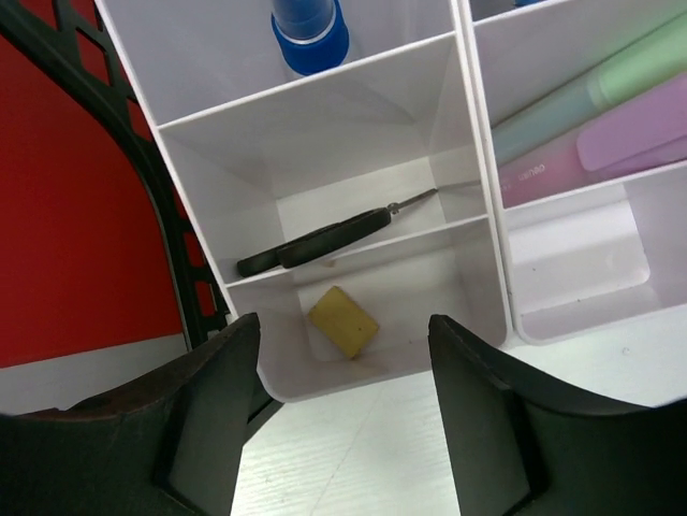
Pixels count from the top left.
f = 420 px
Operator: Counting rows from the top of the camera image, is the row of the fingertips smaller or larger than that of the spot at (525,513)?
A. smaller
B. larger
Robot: A
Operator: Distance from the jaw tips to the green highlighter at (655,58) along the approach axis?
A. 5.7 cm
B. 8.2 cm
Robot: A
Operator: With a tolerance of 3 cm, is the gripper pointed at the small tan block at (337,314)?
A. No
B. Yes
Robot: A
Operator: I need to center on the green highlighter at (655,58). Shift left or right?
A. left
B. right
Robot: B
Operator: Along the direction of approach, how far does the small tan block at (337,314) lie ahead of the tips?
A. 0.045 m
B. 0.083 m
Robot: A
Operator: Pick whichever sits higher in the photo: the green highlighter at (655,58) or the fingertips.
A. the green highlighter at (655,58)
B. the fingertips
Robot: A
